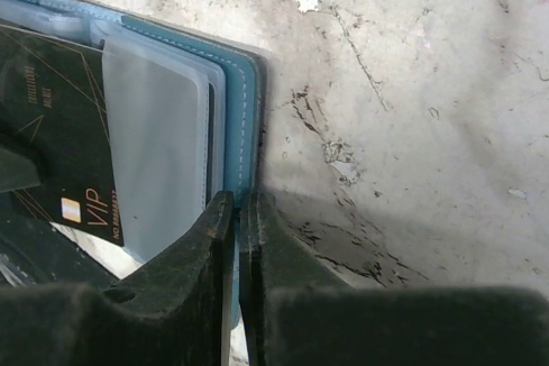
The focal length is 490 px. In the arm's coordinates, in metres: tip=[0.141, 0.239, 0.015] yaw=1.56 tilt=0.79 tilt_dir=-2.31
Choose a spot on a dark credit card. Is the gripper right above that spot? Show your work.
Dark credit card: pixel (51, 99)
Where the gripper would land: (255, 192)
Offset right in the picture ≈ -0.084 m
Offset up in the picture ≈ 0.019 m
Picture right, in the arm's axes = (cos(yaw), sin(yaw)) = (cos(1.56), sin(1.56)) = (0.011, 1.000)
Picture up, in the arm's axes = (-sin(yaw), cos(yaw)) = (-1.000, 0.011)
Move = offset right × picture right + offset up × picture up = -0.084 × (0.011, 1.000) + 0.019 × (-1.000, 0.011) = (-0.020, -0.084) m
Goal = tip + move = (0.141, 0.239) + (-0.020, -0.084) = (0.121, 0.155) m
Length of the move = √((-0.020)² + (-0.084)²) = 0.086 m
Lined up (within 0.02 m)? 0.086 ≥ 0.02, so no
